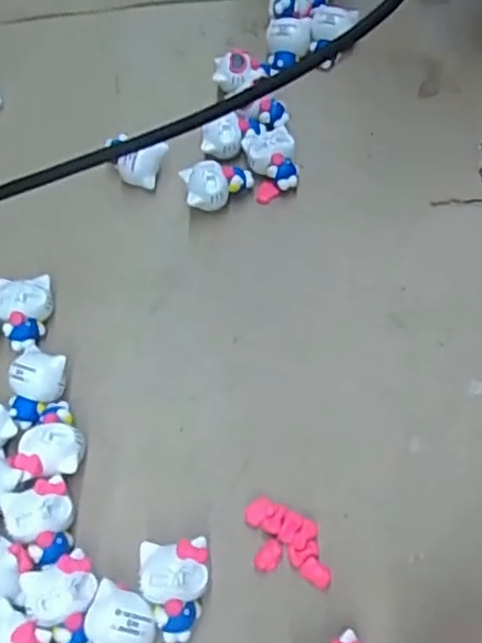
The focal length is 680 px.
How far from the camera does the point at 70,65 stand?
43.0 cm

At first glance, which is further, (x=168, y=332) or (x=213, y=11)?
(x=213, y=11)

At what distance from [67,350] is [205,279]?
7.3cm

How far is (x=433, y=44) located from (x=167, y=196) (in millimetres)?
180

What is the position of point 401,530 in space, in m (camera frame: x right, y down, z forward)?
(0.063, 0.082, 0.264)

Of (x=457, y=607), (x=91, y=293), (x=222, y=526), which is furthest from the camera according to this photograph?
(x=91, y=293)

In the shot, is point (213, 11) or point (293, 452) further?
point (213, 11)

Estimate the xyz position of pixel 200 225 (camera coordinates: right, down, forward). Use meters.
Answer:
(-0.020, -0.049, 0.353)

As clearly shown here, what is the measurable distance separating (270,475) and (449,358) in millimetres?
94

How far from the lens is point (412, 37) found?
0.395m

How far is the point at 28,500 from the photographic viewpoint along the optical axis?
0.274 metres

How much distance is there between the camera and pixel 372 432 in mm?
286

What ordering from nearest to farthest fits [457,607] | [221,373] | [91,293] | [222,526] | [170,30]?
[457,607] < [222,526] < [221,373] < [91,293] < [170,30]

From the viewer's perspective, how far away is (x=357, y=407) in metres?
0.292

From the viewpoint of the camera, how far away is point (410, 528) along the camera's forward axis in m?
0.263

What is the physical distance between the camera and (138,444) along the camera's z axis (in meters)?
0.299

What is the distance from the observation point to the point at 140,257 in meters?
0.348

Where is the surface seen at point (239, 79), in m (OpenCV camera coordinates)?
(-0.001, -0.133, 0.379)

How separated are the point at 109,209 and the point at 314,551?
0.663 ft

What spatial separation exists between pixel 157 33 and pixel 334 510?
0.310m

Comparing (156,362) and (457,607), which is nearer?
(457,607)

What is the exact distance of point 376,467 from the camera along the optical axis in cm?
27.8

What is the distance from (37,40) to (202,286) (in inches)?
8.76
